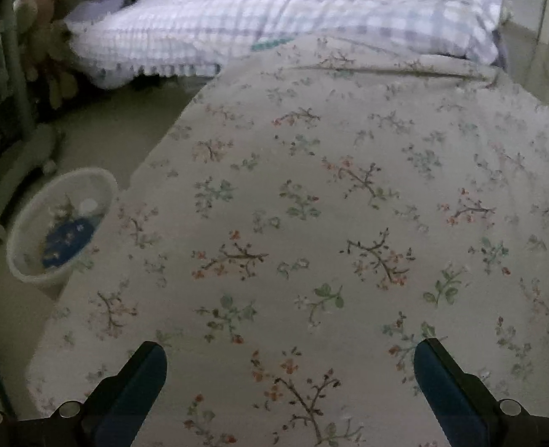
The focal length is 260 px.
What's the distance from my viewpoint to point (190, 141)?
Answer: 0.327 metres
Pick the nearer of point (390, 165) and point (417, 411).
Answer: point (417, 411)
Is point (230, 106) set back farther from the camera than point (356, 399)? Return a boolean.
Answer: true
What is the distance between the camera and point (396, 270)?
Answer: 0.188 metres
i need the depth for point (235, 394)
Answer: 0.156 metres
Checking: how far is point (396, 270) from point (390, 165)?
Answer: 0.114 metres
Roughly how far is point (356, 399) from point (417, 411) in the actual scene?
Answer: 0.041 metres
